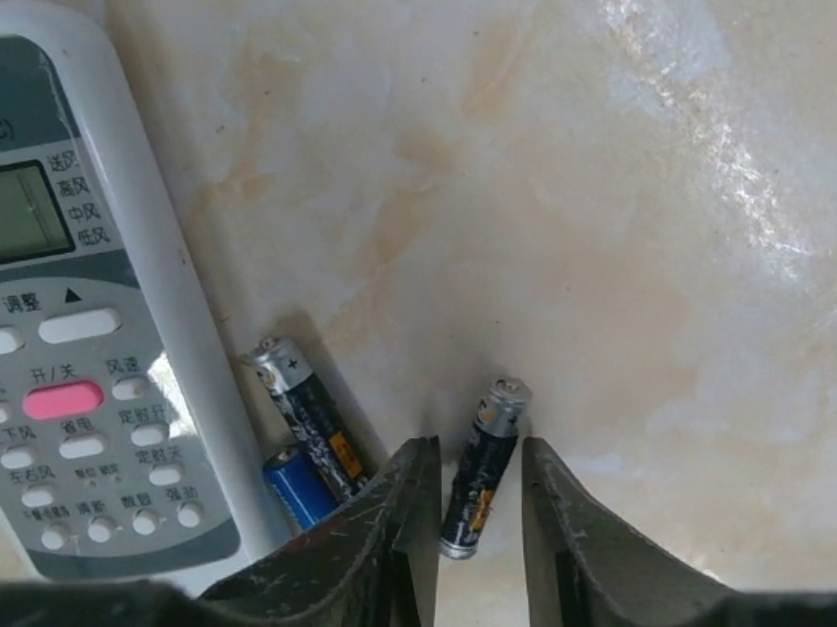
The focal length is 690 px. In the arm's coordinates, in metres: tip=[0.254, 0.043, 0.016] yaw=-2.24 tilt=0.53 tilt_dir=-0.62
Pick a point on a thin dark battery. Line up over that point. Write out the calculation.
Thin dark battery: pixel (492, 440)
Going straight down, the gripper lands at: (476, 451)
Error right in the image: about 0.003 m
Error up in the image: about 0.004 m
Image right, in the arm's axes = (cos(yaw), sin(yaw)) = (cos(-2.24), sin(-2.24)) = (-0.620, -0.784)
Image up, in the arm's axes = (-sin(yaw), cos(yaw)) = (0.784, -0.620)
Move = error right * image right + error up * image up = 0.003 * (-0.620, -0.784) + 0.004 * (0.784, -0.620) = (0.001, -0.005) m
New position = tip + move = (0.254, 0.043) + (0.001, -0.005) = (0.255, 0.038) m
Distance to move = sqrt(0.001^2 + (-0.005)^2) = 0.005 m
Lined up already (within 0.02 m)? 0.005 < 0.02, so yes
